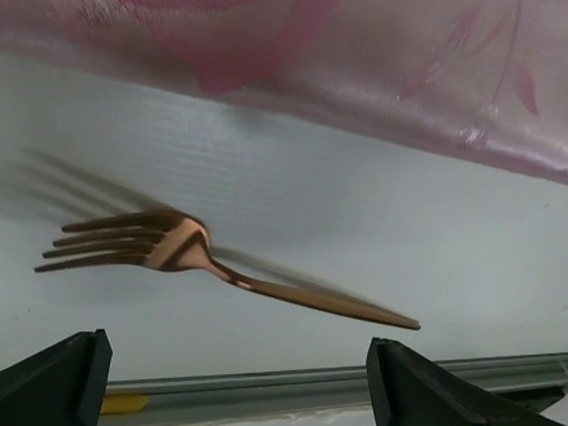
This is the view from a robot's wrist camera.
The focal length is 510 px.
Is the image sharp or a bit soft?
It's a bit soft and grainy, with fine detail lost.
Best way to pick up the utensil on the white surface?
Grip across the handle's middle
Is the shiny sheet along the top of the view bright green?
No, the shiny sheet is pink.
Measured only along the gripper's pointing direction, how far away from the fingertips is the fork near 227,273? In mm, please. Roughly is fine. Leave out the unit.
47
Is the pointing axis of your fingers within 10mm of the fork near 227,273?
nope
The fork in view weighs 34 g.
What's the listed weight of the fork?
The fork is listed at 34 g.
